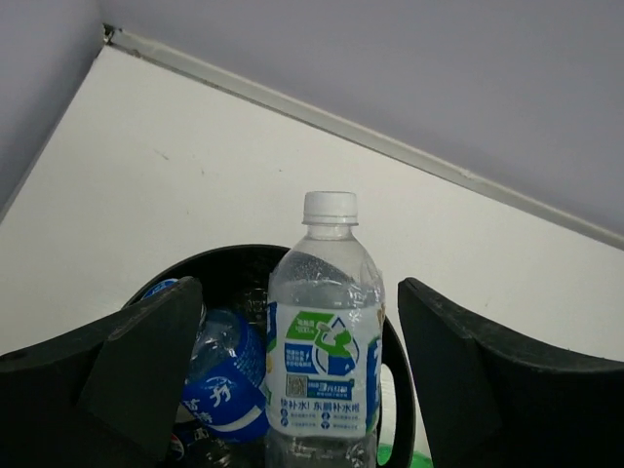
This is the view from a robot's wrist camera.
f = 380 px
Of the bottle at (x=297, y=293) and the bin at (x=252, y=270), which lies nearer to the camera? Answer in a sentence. The bottle is closer.
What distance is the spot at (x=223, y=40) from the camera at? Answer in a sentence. The spot at (x=223, y=40) sits about 53.5 centimetres away.
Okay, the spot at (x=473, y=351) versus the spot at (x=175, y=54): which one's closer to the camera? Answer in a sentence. The spot at (x=473, y=351) is the nearer one.
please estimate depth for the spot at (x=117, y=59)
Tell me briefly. Depth: 52.7 centimetres.
